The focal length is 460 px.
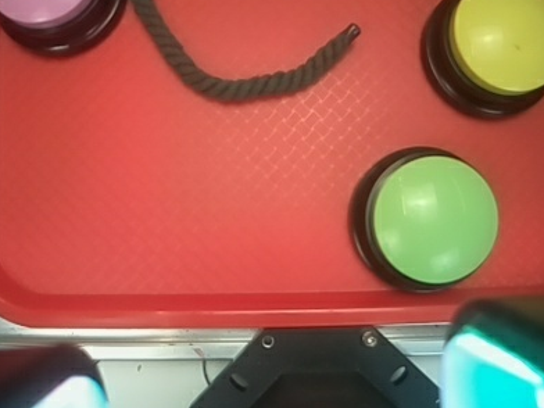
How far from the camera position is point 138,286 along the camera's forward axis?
0.282m

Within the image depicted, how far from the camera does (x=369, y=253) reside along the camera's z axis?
0.870ft

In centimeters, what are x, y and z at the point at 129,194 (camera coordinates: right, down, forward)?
(-8.9, -0.6, 28.6)

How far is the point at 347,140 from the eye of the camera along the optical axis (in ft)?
0.941

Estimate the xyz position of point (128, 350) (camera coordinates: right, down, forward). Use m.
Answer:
(-0.088, 0.090, 0.279)

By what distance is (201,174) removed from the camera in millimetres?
287

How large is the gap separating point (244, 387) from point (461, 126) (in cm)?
20.7

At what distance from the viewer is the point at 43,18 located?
0.861ft

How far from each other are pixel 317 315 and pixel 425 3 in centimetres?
20.9

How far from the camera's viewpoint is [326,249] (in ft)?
0.929

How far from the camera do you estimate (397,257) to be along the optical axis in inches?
9.83

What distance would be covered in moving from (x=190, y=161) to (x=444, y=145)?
16.0 centimetres

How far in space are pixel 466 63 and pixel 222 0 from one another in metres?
0.155

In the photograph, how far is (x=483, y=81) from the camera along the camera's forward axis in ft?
0.840

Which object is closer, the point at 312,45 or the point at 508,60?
the point at 508,60

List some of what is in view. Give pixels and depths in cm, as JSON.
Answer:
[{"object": "green button", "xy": [432, 219], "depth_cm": 24.8}]
